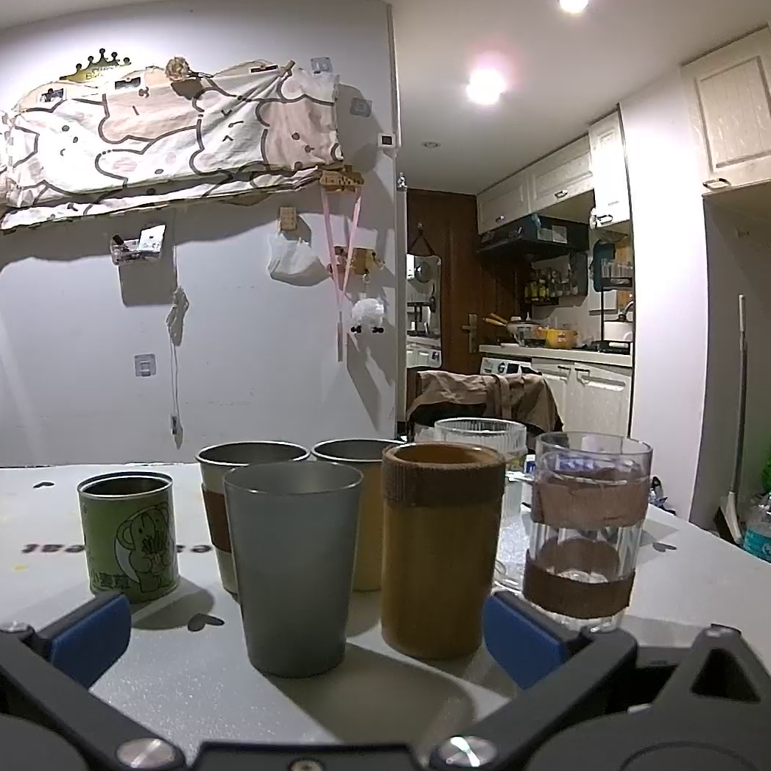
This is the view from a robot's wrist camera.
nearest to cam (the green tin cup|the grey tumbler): grey tumbler
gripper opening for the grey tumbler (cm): 6.0
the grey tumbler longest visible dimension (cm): 12.3
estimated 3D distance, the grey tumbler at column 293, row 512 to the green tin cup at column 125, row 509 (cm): 15.4
